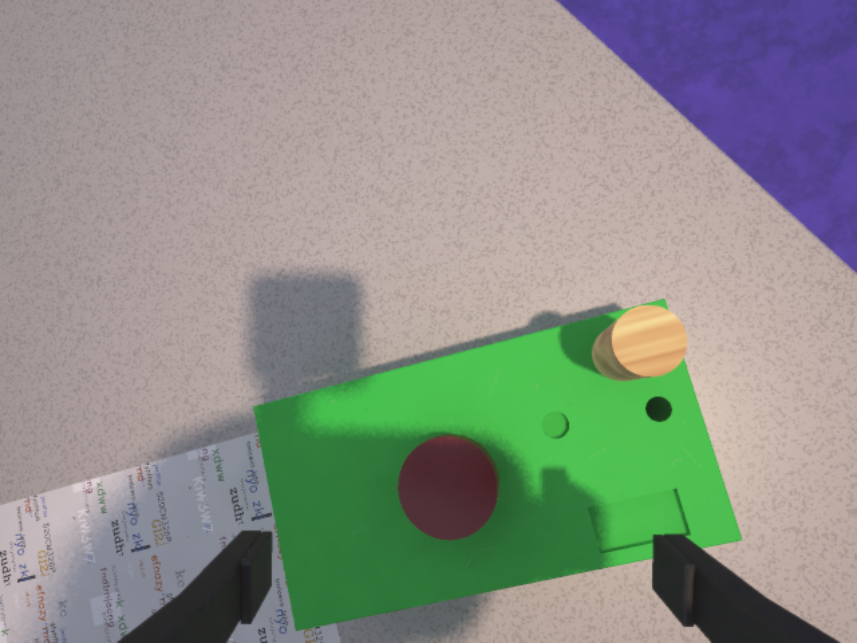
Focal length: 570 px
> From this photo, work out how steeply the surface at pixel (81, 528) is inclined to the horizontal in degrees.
0°.
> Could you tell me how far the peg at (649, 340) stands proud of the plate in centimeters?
5.2 cm.
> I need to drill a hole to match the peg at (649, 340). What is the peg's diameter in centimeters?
2.1 cm.
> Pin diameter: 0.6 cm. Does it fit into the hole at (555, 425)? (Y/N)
Y.
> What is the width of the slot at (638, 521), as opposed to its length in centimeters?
1.7 cm.
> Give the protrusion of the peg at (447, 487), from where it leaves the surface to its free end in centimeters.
1.4 cm.
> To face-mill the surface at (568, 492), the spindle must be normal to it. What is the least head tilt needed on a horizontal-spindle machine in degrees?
90°.
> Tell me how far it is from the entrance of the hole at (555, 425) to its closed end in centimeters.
0.4 cm.
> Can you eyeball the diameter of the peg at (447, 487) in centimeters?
3.7 cm.
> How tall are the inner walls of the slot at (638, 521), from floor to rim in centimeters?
0.4 cm.
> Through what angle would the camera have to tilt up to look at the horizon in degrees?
78°.
